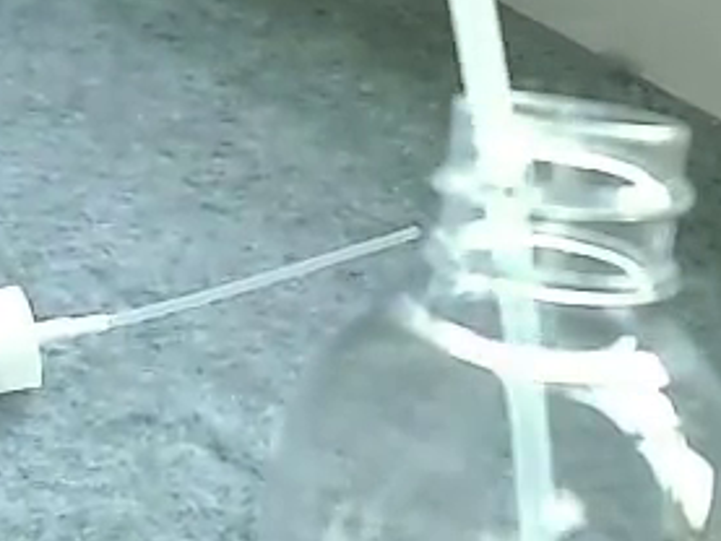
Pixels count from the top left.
What's the depth of the point at (206,427) in this frame? No need to be exact. -> It's about 11 inches away.
I'm trying to figure out if the point at (115,469) or the point at (204,81) is closer to the camera. Which? -> Closer: the point at (115,469)
Give the depth of the point at (303,107) relative to the camera. No need to be exact. -> Its depth is about 16 inches.
Does the camera see the point at (607,76) at a greater distance than the point at (389,534)? -> Yes.
Tell me the distance from the viewpoint to the point at (196,55). No need to be exact. -> Depth: 16 inches.
For the log: distance between the point at (115,469) and the point at (389,534)? No need to be exact. -> Straight line: 7 inches.
